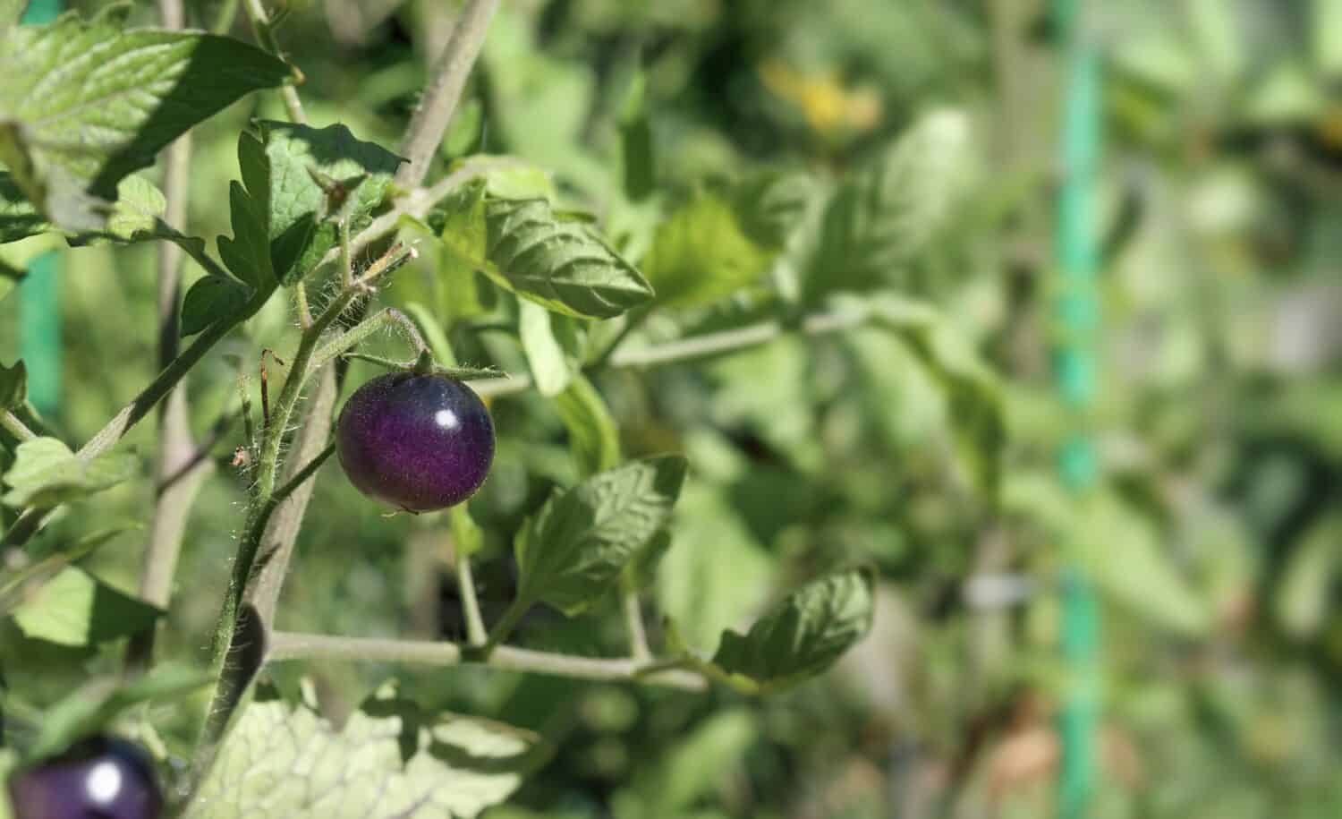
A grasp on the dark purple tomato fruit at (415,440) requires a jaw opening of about 2.5 cm.
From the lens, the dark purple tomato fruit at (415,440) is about 33.6 cm away.
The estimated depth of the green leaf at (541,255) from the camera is 33.9 cm.
